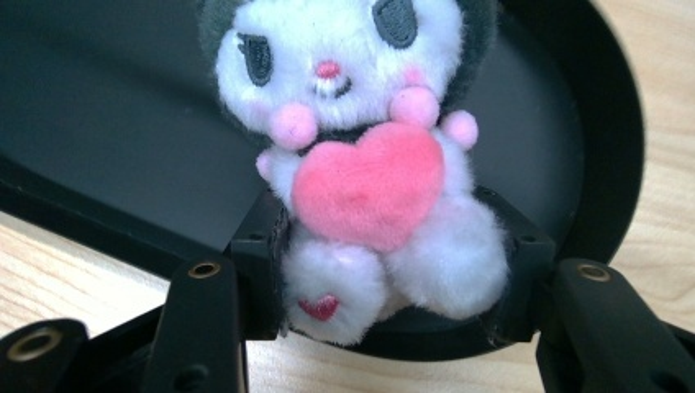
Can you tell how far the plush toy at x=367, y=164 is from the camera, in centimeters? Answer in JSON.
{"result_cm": 6.9}
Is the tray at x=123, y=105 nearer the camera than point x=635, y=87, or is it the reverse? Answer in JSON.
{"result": "point x=635, y=87"}
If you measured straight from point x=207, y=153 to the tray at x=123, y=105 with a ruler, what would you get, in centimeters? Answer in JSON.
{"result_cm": 4.2}
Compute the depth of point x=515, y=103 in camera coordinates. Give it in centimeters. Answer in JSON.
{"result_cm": 14.8}
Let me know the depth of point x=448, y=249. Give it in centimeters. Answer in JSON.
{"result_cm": 6.7}
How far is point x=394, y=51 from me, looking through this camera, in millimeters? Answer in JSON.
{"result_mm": 72}
